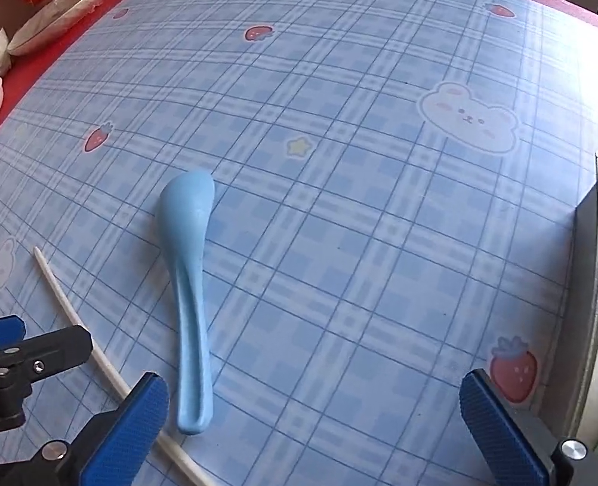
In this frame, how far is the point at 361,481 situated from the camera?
0.130 m

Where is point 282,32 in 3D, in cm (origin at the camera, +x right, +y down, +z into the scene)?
(-1.5, -17.9, 27.5)

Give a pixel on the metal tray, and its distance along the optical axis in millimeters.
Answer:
[589, 291], 115 millimeters

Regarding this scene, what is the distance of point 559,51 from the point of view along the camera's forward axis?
0.733 feet

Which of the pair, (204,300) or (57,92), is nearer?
(204,300)

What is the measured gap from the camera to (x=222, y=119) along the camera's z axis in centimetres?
23.7

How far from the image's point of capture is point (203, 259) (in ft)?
0.625

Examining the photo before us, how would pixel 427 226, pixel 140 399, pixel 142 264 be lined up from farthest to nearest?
pixel 142 264
pixel 427 226
pixel 140 399

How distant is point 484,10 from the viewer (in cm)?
25.8

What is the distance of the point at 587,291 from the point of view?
0.387ft

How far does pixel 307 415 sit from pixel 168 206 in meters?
0.126

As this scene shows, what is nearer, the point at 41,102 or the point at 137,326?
the point at 137,326

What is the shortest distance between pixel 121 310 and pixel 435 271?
0.550ft

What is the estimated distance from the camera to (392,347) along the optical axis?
0.504ft

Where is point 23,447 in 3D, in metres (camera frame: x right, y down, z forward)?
(-0.180, 0.127, 0.158)

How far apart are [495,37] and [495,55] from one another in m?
0.030

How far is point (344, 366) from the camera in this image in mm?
154

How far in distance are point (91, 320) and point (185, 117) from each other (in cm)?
15.2
